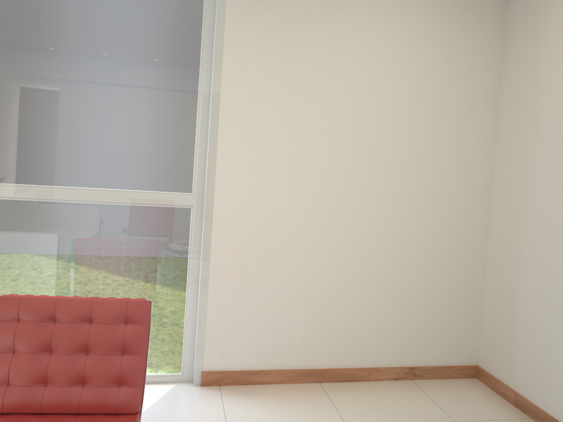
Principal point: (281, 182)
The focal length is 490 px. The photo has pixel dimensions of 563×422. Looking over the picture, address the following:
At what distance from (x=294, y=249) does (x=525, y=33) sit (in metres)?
2.19

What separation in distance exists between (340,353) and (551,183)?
1.80 m

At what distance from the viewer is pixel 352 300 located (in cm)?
344

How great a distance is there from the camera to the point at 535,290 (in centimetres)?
315

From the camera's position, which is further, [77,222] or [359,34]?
[359,34]

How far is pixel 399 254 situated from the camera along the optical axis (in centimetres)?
350

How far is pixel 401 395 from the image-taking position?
330 cm

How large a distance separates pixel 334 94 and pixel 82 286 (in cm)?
208

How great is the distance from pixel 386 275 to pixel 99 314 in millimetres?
2009

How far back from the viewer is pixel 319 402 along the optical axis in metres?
3.12

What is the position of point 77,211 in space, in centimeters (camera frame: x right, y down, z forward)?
(-130, 18, 310)

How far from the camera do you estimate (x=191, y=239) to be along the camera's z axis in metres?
3.25

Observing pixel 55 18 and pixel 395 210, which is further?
pixel 395 210

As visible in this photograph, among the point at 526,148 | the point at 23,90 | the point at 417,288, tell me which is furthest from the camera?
the point at 417,288

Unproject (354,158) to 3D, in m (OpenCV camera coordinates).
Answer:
(0.51, -0.17, 3.40)

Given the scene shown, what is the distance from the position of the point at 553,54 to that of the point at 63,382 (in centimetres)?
335

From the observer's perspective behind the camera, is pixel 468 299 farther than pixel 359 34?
Yes

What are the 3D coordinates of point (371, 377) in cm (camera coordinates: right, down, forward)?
(64, 140, 349)

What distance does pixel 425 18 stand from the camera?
3.46 metres

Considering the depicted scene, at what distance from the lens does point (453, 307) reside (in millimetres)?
3613

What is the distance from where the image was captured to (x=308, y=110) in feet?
10.9

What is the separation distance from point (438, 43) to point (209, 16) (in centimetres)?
163

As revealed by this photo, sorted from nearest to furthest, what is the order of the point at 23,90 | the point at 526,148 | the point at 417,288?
the point at 23,90 → the point at 526,148 → the point at 417,288
